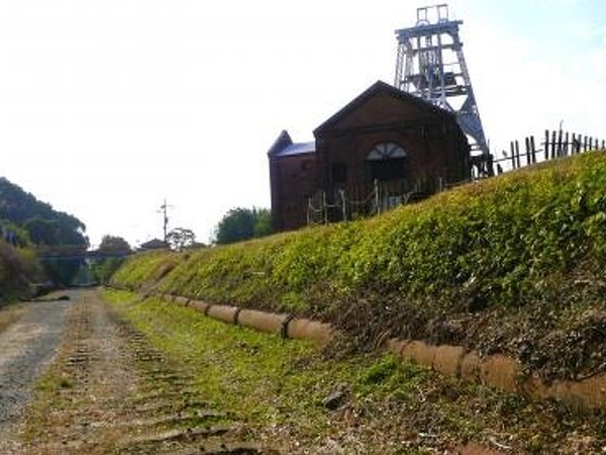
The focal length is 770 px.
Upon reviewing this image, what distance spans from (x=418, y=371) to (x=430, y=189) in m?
13.8

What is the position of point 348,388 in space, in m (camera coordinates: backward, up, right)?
(-9.89, -2.08, 0.59)

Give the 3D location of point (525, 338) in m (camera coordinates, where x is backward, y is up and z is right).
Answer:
(-7.53, -1.09, 2.19)

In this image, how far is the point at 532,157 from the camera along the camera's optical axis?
21.5 meters

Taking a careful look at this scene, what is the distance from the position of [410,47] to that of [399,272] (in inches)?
2306

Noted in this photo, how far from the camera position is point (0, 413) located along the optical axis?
11827 mm

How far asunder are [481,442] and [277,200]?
46.3 metres

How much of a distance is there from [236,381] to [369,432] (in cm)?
499

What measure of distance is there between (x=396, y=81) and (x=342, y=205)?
4439 cm

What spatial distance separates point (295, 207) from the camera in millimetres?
52498

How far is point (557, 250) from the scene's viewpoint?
28.0 feet

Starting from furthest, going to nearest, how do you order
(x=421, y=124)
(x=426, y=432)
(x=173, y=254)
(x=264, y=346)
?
(x=173, y=254) → (x=421, y=124) → (x=264, y=346) → (x=426, y=432)

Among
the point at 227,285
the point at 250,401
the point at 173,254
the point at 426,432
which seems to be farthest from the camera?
the point at 173,254

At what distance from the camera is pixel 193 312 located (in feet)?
89.0

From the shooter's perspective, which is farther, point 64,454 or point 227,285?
point 227,285

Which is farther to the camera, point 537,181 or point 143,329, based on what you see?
point 143,329

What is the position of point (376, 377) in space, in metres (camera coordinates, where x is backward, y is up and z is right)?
(-9.87, -1.93, 0.94)

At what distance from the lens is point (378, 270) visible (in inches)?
517

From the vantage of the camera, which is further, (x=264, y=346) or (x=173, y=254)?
(x=173, y=254)

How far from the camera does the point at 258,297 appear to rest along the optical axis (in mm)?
20182

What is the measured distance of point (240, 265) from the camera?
1016 inches

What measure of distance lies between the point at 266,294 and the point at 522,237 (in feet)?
36.4

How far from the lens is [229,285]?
83.8 ft
